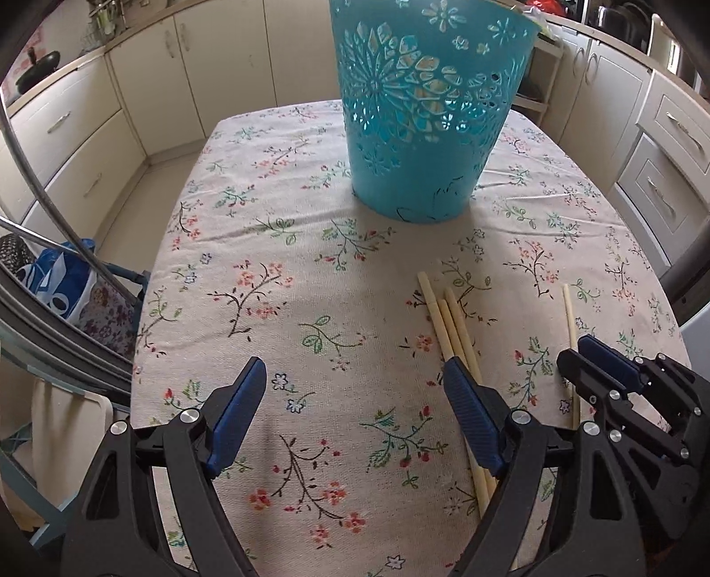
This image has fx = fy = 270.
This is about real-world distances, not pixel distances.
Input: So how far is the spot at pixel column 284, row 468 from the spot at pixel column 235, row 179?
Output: about 23.4 cm
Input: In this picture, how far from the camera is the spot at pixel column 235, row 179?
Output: about 22.4 cm
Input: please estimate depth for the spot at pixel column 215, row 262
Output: about 17.3 cm
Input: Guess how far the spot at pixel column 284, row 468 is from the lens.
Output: about 10.7 cm
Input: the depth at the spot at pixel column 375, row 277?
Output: about 16.8 cm
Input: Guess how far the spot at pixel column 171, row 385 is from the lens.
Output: about 12.4 cm
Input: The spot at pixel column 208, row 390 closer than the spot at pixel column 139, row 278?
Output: yes
